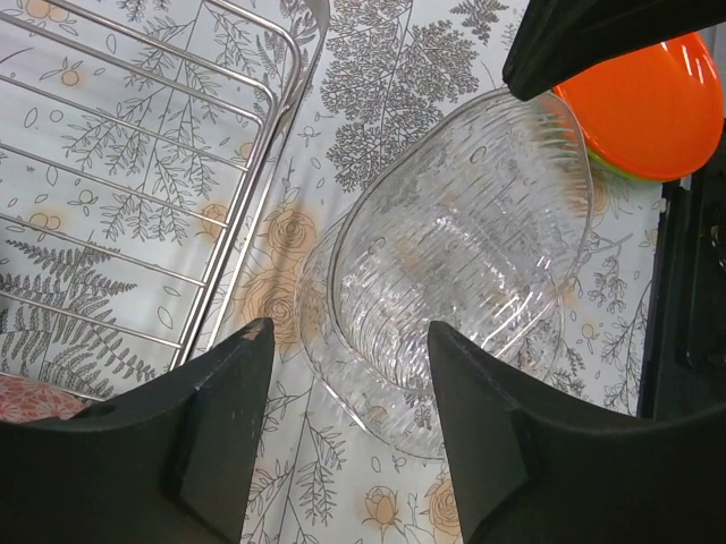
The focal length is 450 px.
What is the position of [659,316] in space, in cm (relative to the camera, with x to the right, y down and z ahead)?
(20.7, 2.8, 29.8)

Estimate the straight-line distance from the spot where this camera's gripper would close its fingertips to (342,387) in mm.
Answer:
96

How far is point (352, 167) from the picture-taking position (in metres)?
0.260

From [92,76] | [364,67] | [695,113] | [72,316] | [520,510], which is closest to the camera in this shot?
[520,510]

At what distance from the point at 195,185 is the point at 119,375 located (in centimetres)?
10.3

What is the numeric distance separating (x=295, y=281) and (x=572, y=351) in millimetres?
177

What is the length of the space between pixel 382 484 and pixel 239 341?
0.505 feet

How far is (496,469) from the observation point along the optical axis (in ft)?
0.261

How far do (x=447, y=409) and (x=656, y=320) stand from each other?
0.252 m

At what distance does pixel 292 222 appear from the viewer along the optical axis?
245 mm

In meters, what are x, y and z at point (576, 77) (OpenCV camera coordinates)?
(0.152, -0.136, 0.301)

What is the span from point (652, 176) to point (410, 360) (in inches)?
7.96

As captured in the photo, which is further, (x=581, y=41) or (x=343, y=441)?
(x=343, y=441)

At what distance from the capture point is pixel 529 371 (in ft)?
0.873

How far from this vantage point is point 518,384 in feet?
0.295

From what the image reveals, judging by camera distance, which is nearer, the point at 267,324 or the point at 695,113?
the point at 267,324

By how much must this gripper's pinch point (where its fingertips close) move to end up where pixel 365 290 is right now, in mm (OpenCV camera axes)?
(8, -10, 91)

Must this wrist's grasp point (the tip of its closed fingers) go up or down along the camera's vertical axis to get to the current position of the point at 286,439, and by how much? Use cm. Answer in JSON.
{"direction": "down", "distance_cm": 6.5}

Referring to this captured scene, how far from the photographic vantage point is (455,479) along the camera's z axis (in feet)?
0.365

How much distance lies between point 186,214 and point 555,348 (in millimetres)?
229

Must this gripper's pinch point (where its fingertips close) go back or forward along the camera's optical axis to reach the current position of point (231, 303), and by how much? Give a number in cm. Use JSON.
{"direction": "forward", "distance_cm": 8.1}

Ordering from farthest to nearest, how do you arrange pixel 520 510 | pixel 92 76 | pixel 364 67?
pixel 364 67
pixel 92 76
pixel 520 510

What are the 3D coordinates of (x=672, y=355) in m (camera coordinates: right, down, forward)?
(0.214, 0.053, 0.295)

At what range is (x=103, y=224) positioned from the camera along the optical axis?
22.1cm

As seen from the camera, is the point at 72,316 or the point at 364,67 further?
the point at 364,67

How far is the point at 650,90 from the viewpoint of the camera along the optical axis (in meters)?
0.317

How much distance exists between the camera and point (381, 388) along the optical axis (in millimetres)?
242
